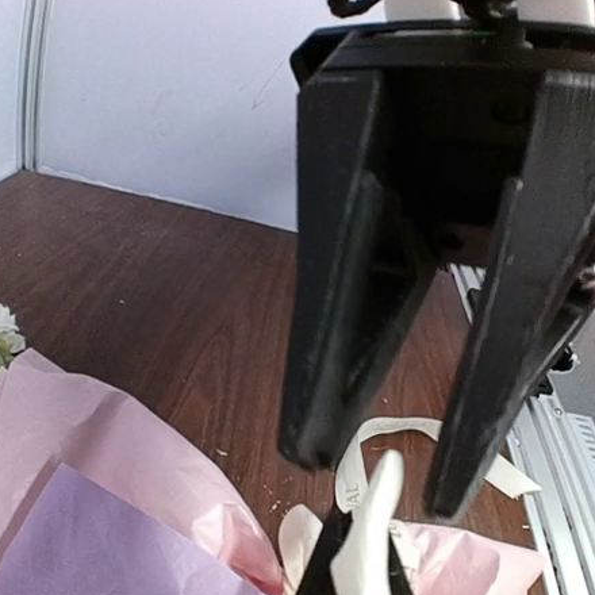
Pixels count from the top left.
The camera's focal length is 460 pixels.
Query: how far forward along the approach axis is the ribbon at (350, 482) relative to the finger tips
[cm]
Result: 16.8
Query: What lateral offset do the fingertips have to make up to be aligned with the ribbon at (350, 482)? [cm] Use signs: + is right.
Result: -0.2
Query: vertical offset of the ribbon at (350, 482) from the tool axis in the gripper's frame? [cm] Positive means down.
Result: 16.2
